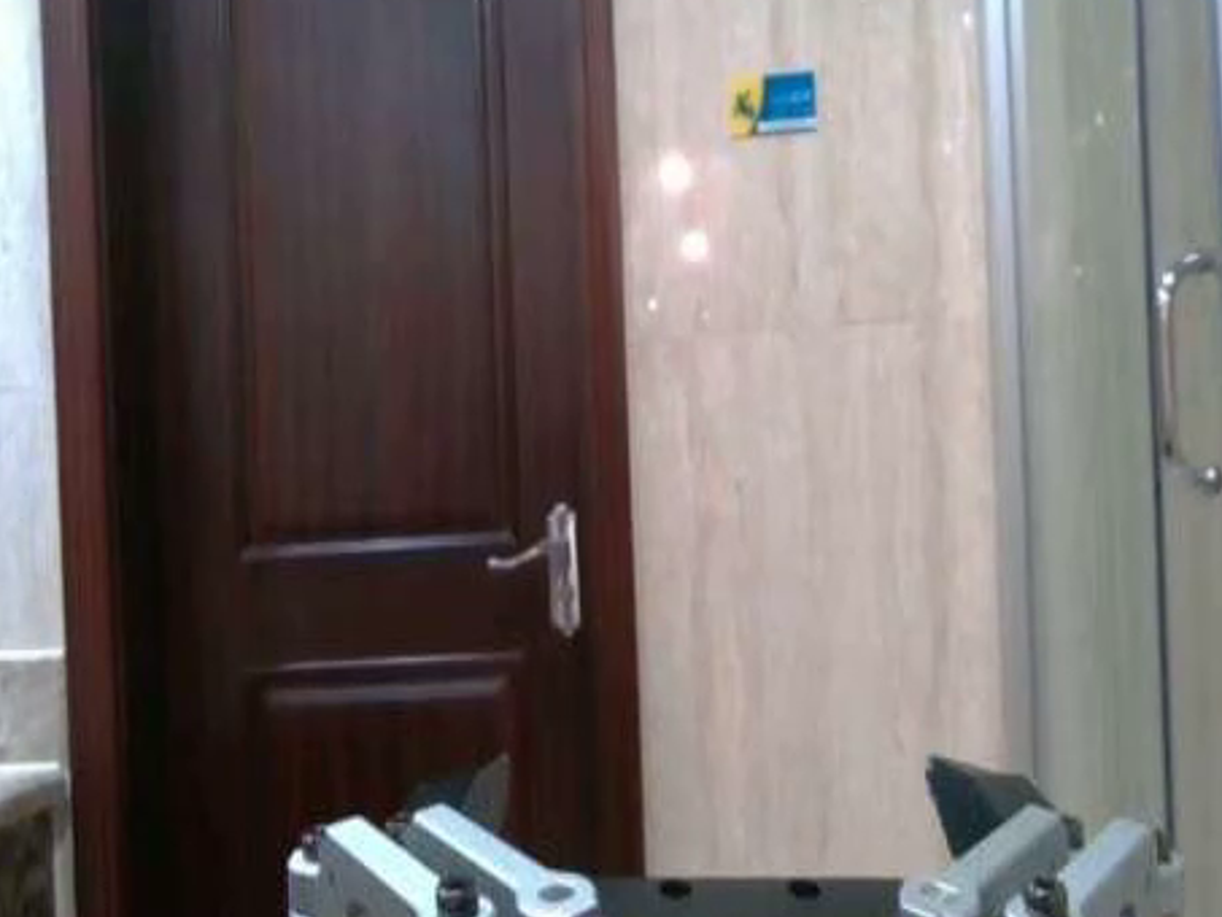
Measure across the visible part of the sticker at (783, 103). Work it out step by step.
True size ≈ 12.0 cm
Endpoints: (730, 107), (816, 101)
Size in the image = sqrt((816 - 730)^2 + (107 - 101)^2) = 86 px
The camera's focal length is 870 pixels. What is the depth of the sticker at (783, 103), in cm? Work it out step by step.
Depth = focal length * true size / size in the image = 870 * 12.0 / 86 = 121.4 cm
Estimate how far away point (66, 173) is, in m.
1.223
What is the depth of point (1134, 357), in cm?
113.3
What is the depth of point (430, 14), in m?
1.329
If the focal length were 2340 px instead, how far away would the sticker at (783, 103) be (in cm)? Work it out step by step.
Depth = focal length * true size / size in the image = 2340 * 12.0 / 86 = 326.5 cm
